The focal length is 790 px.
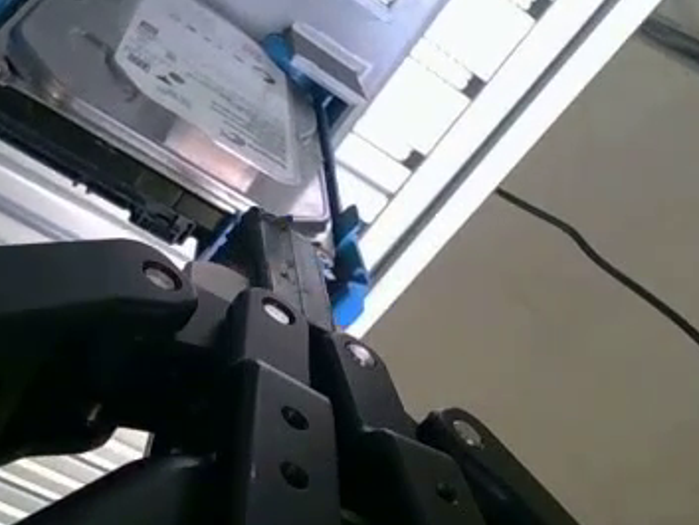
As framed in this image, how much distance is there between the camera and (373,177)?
356mm

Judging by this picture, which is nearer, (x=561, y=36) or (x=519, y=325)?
(x=561, y=36)

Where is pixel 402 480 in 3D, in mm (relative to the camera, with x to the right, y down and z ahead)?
(6, 26, 95)

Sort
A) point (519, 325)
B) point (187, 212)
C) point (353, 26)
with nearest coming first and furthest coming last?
1. point (187, 212)
2. point (353, 26)
3. point (519, 325)

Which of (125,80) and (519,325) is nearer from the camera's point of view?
(125,80)

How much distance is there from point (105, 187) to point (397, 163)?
194mm

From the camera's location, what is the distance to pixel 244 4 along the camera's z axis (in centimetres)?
30.3

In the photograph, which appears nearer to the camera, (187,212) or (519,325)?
(187,212)

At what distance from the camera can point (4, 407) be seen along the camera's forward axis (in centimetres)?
9.1

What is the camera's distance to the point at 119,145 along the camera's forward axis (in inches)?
6.86

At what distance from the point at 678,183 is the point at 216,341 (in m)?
1.32

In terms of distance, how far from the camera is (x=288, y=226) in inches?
6.49

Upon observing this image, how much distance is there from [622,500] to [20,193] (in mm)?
1614

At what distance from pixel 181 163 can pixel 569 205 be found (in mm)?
1193

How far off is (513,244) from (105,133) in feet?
3.95

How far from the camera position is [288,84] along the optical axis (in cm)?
28.7

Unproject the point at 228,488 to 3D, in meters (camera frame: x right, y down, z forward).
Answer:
(-0.012, 0.023, 0.079)

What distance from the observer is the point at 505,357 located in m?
1.45

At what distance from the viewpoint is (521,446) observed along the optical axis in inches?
62.02

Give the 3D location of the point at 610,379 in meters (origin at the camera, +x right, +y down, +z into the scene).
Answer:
(0.475, 0.216, 1.510)

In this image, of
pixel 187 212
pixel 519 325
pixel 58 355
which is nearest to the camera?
pixel 58 355

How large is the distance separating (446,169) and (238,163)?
0.17 meters

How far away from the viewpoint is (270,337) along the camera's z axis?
0.373ft
